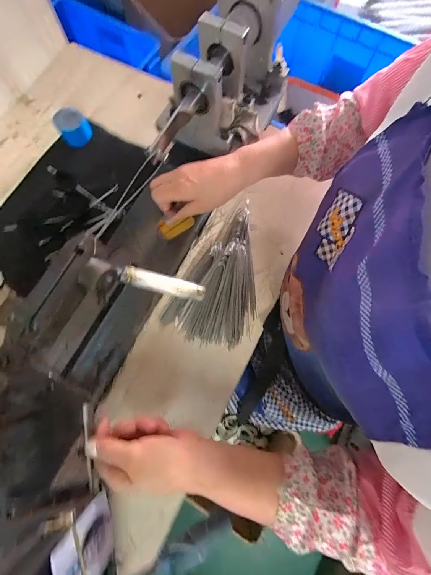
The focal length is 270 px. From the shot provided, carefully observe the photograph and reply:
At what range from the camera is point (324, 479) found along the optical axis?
0.276m

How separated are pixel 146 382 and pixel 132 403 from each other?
33 mm

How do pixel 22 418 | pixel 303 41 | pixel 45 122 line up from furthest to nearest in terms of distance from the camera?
pixel 303 41 > pixel 45 122 > pixel 22 418

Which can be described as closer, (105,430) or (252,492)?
(252,492)

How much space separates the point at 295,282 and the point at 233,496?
223 mm

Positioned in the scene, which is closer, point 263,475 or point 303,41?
point 263,475

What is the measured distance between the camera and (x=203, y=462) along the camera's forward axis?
0.266 m

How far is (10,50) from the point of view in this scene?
0.469 m

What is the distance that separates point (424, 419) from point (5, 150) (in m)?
0.698

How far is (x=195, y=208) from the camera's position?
1.198 ft

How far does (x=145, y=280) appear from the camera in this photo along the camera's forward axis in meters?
0.287

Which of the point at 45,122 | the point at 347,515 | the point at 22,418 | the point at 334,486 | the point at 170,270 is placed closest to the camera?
the point at 347,515

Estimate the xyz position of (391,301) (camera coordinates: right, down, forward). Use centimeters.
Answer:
(11.6, 0.9, 17.5)

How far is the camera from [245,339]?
401 millimetres

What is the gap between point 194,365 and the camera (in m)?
0.391

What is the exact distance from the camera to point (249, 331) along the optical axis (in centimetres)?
40.4

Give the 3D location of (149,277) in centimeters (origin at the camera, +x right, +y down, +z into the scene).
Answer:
(-7.2, -1.1, 29.0)

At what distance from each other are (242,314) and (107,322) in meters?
0.193

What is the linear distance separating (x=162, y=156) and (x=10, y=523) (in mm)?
439

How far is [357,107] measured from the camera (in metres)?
0.333

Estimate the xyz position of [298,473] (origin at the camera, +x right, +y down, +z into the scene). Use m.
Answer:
(0.085, 0.189, 0.270)

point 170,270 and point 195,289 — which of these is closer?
point 195,289

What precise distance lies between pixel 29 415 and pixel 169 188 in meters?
0.325
